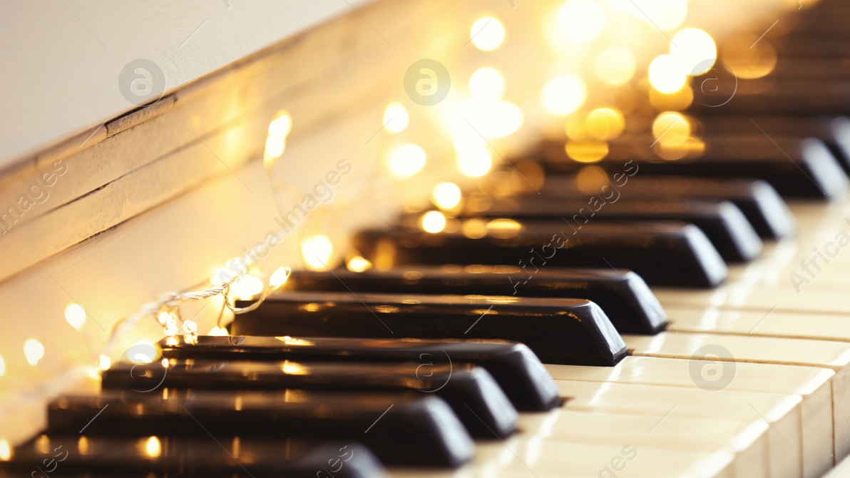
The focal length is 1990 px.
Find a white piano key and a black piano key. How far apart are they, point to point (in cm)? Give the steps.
White piano key: pixel (737, 383), depth ≈ 35.0 cm
Black piano key: pixel (277, 417), depth ≈ 32.8 cm
Gap in the image plane ≈ 7.8 cm
Depth gap = 35.0 − 32.8 = 2.2 cm
Distance = √(gap in the image plane² + depth gap²) = √(7.8² + 2.2²) = 8.1 cm
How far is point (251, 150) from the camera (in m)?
0.39
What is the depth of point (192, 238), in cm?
37.6
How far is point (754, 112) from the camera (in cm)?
50.6
